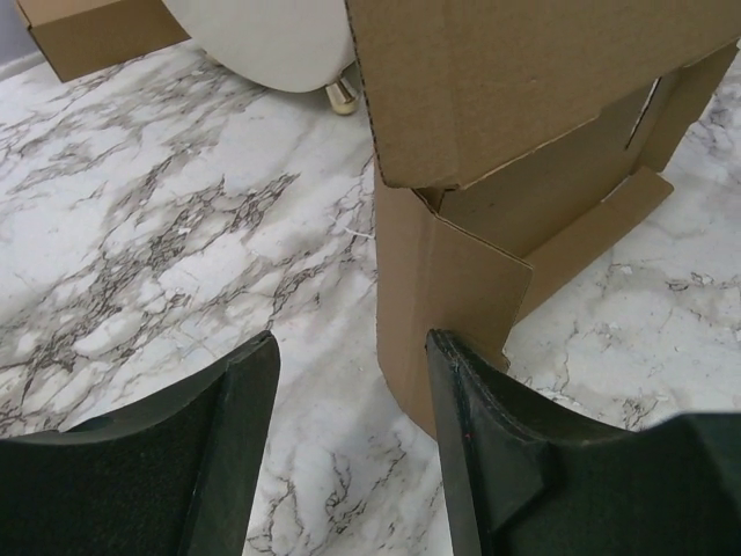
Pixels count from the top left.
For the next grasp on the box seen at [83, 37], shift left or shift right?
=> Left.
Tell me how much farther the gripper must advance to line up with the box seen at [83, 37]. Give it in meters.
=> 0.361 meters.
